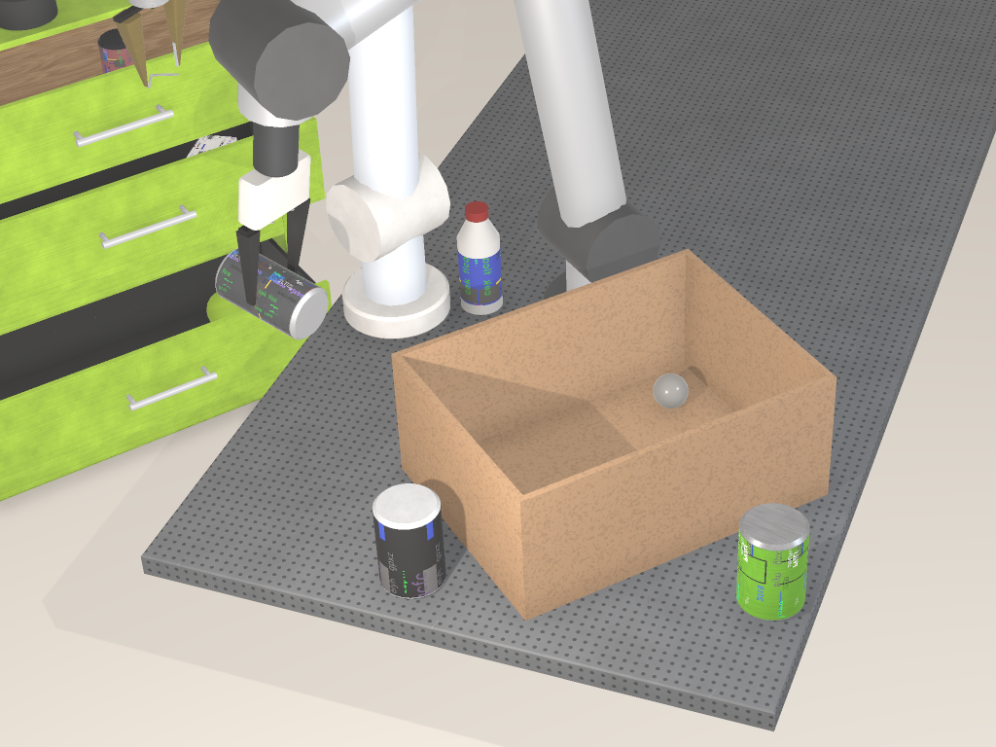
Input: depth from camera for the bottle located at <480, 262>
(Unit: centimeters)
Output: About 257 cm
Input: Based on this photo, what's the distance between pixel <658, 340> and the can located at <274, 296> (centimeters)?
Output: About 49 cm
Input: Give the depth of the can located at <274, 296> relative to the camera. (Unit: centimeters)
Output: About 228 cm
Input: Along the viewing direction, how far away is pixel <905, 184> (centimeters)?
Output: About 283 cm
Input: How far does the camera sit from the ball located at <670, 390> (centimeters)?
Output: About 242 cm
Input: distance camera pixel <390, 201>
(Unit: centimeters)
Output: About 249 cm
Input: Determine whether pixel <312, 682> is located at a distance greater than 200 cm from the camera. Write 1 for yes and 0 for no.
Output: 1
